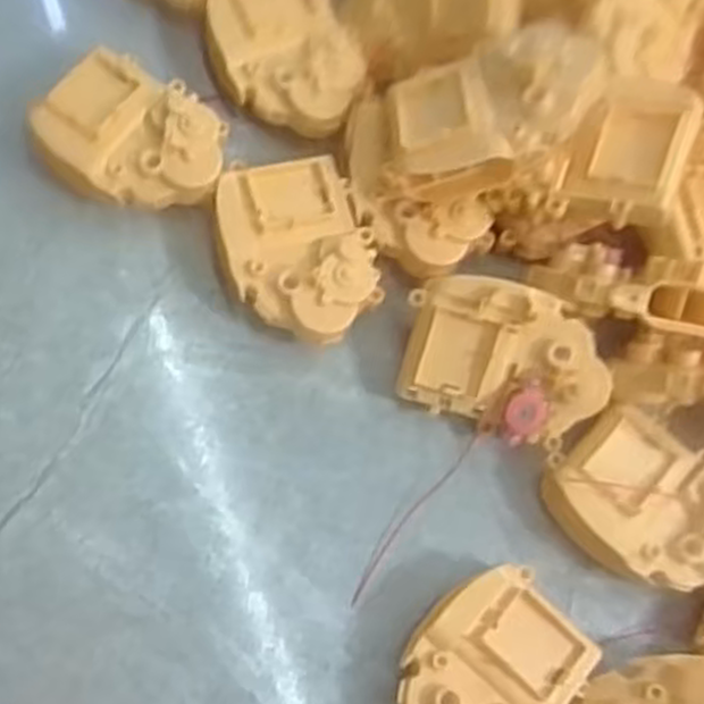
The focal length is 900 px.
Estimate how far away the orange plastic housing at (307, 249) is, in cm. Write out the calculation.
Edge pixels: (310, 157), (310, 343)
Physical span ≈ 9.5 cm
Apparent span = 343 - 157 = 186 px
Distance from the camera = focal length × physical span / apparent span = 900 × 9.5 / 186 = 46.0 cm
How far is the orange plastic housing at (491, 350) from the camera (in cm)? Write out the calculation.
Edge pixels: (410, 326), (611, 393)
Physical span ≈ 10.3 cm
Apparent span = √((611 - 410)² + (393 - 326)²) = 212 px
Distance from the camera = focal length × physical span / apparent span = 900 × 10.3 / 212 = 43.7 cm
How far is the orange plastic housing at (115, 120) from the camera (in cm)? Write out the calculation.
Edge pixels: (36, 101), (215, 188)
Physical span ≈ 10.2 cm
Apparent span = √((215 - 36)² + (188 - 101)²) = 199 px
Distance from the camera = focal length × physical span / apparent span = 900 × 10.2 / 199 = 46.1 cm
